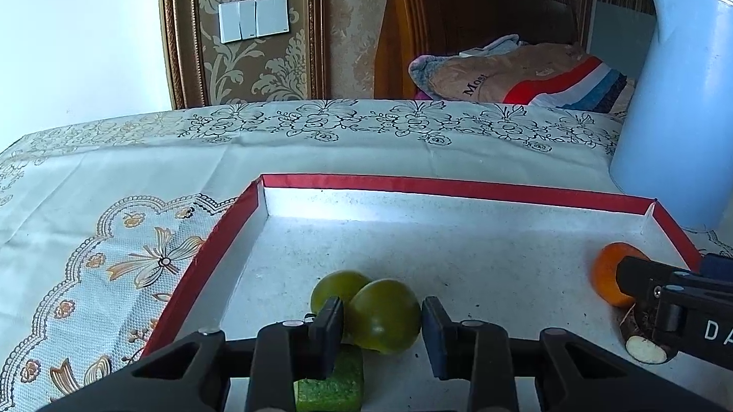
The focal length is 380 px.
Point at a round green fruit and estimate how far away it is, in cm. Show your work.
Location: (382, 317)
Edges: (382, 279), (382, 352)
Size in pixels = 352 − 279 = 73 px
Actual size ≈ 3.0 cm
Distance from the camera = focal length × actual size ÷ size in pixels = 380 × 3.0 ÷ 73 = 15.6 cm
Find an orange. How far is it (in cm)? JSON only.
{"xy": [603, 271], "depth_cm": 20.6}
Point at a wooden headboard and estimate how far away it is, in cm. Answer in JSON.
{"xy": [453, 0], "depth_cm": 112.2}
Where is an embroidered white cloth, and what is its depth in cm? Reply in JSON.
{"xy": [96, 216], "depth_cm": 26.9}
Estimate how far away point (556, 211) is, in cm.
26.4
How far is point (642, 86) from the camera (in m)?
0.30
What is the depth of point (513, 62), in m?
1.13
